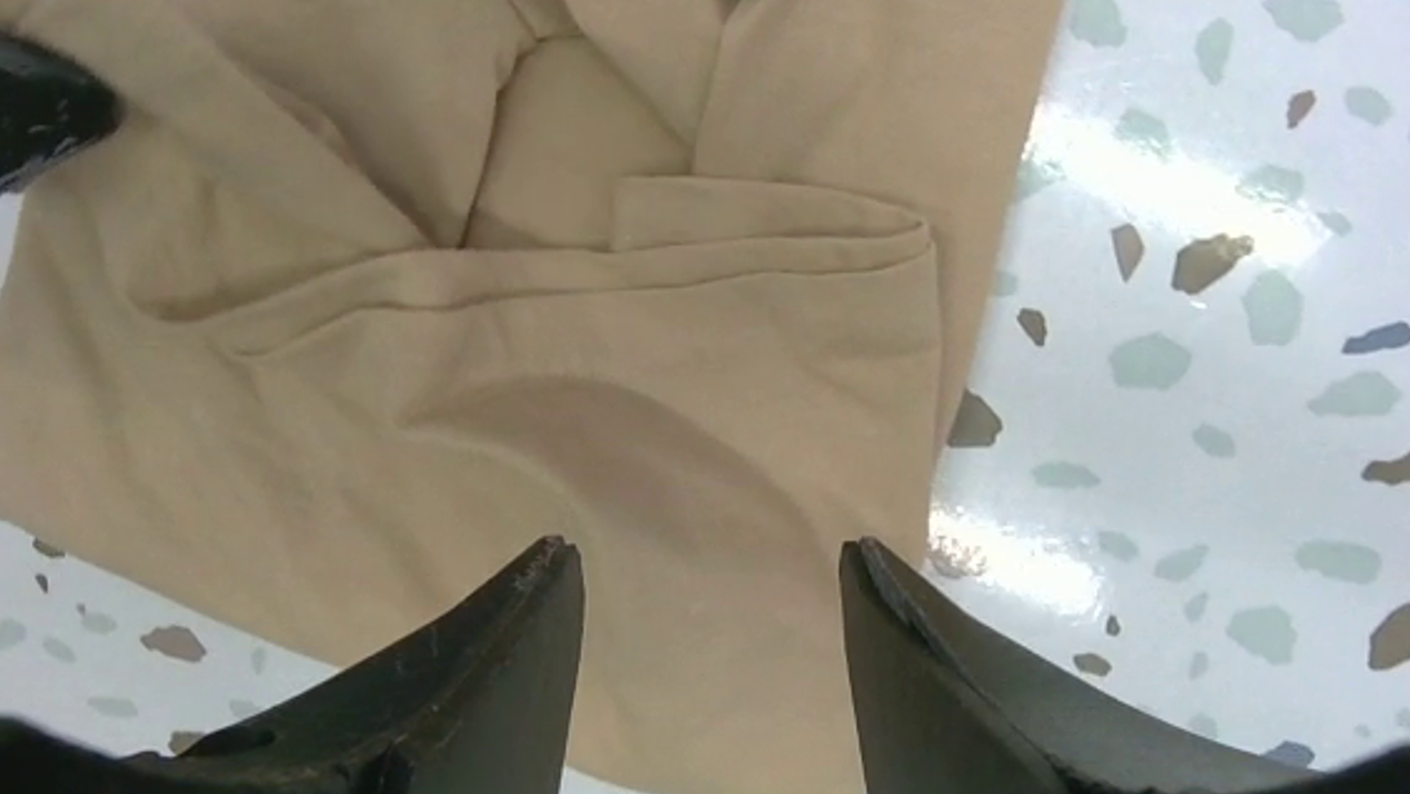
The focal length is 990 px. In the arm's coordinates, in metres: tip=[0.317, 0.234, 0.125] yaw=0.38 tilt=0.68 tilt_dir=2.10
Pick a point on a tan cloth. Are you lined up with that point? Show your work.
Tan cloth: pixel (549, 189)
Spot straight below the gripper: (760, 427)
Gap right in the image: about -0.053 m
Gap up in the image: about 0.059 m
Image right, in the arm's axes = (cos(yaw), sin(yaw)) = (cos(0.38), sin(0.38)) = (0.929, 0.371)
Image up, in the arm's axes = (-sin(yaw), cos(yaw)) = (-0.371, 0.929)
Move = gap right * image right + gap up * image up = -0.053 * (0.929, 0.371) + 0.059 * (-0.371, 0.929) = (-0.071, 0.035) m
New position = tip + move = (0.317, 0.234) + (-0.071, 0.035) = (0.246, 0.269) m
Length of the move = sqrt((-0.071)^2 + 0.035^2) = 0.079 m
Lined up (within 0.02 m)? 0.079 >= 0.02, so no
